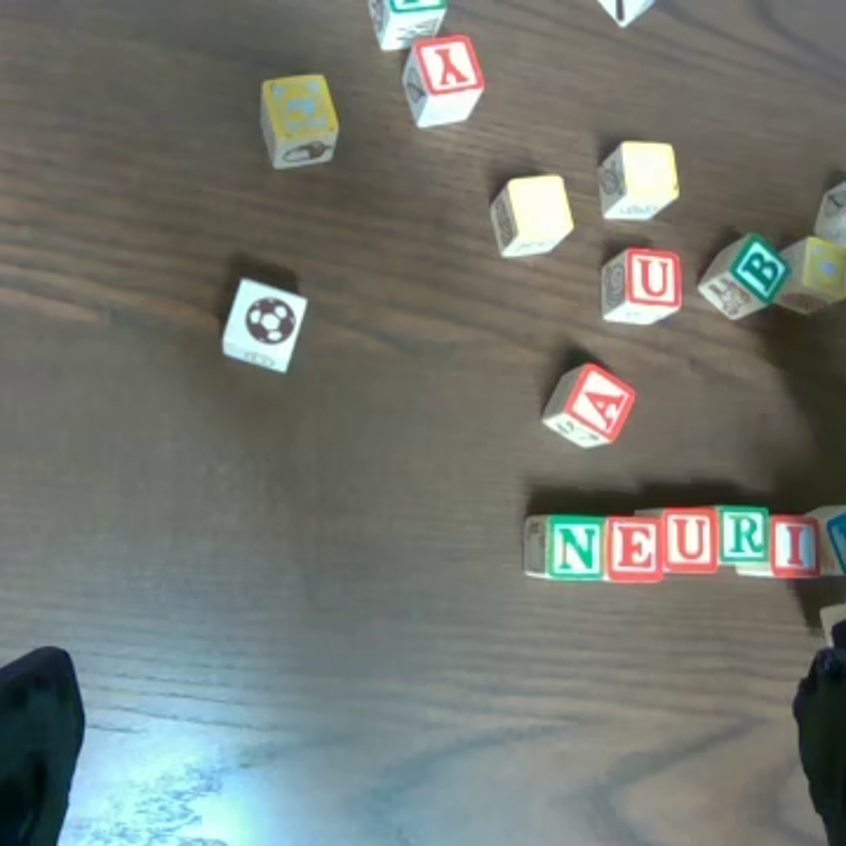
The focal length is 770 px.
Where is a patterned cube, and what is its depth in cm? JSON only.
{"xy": [645, 271], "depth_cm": 38.8}
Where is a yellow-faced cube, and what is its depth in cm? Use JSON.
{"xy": [299, 118], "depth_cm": 35.5}
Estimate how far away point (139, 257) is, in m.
0.35
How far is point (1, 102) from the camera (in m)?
0.35
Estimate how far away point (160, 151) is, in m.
0.36
